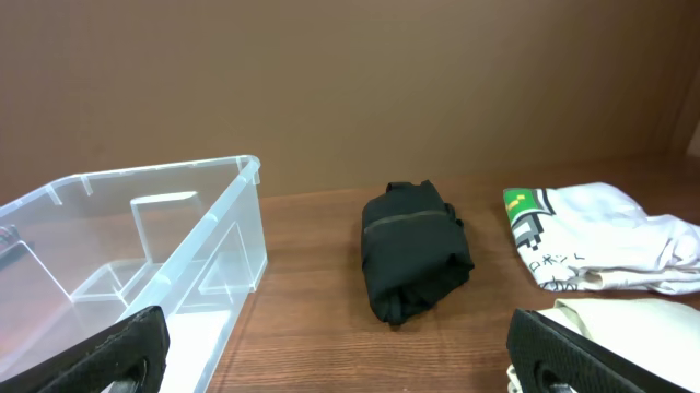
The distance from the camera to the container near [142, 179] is forty-four centimetres.
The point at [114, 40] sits fifty-three centimetres from the camera.
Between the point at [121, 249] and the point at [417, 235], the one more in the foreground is the point at [417, 235].
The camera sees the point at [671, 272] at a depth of thirty-three centimetres.
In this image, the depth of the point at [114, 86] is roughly fifty-six centimetres.
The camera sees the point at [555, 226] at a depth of forty centimetres.
